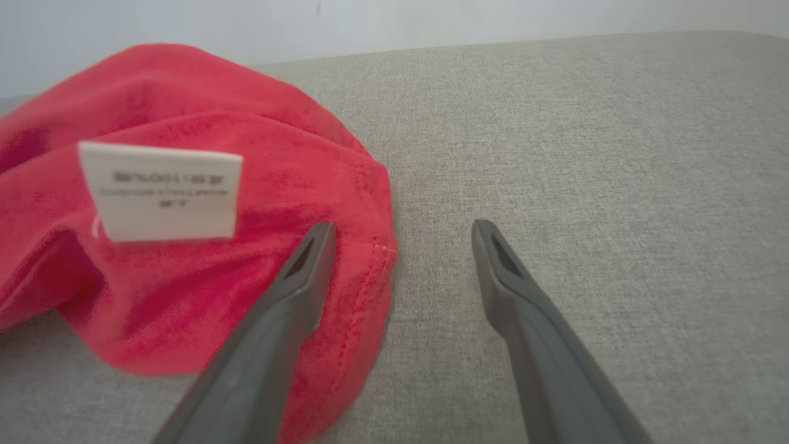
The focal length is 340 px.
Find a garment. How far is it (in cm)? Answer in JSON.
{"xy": [153, 299], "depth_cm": 9.4}
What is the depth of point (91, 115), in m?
0.106
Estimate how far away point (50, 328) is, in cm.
13.0
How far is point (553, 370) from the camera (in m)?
0.066
